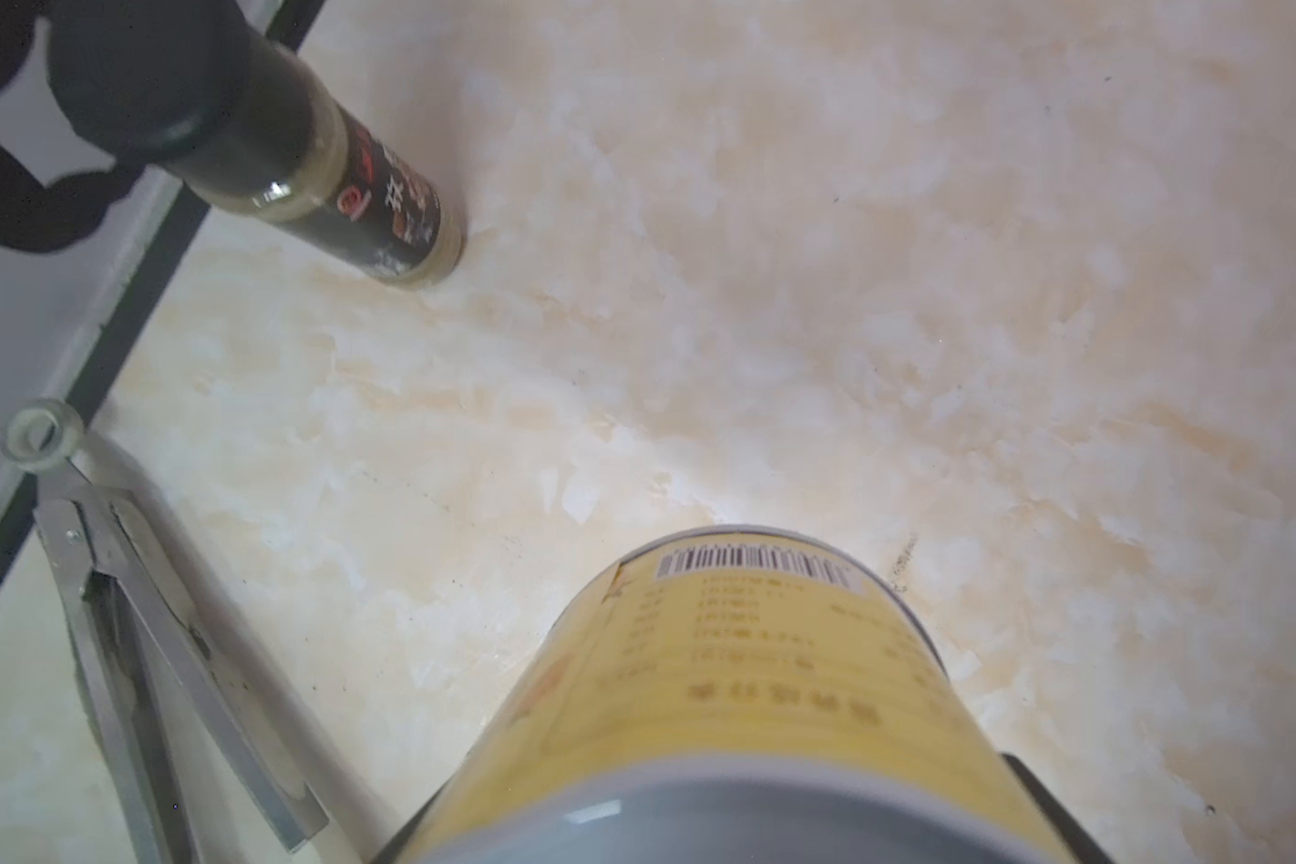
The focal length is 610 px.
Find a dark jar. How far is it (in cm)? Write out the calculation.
Location: (259, 120)
Edge pixels: (218, 208), (295, 55)
Size in the image = √((295 - 218)² + (208 - 55)²) = 171 px
Physical size ≈ 3.9 cm
Distance from the camera = focal length · physical size / size in the image = 610 · 3.9 / 171 = 13.9 cm
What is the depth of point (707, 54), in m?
0.235
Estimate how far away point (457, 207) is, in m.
0.231
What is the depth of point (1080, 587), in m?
0.231
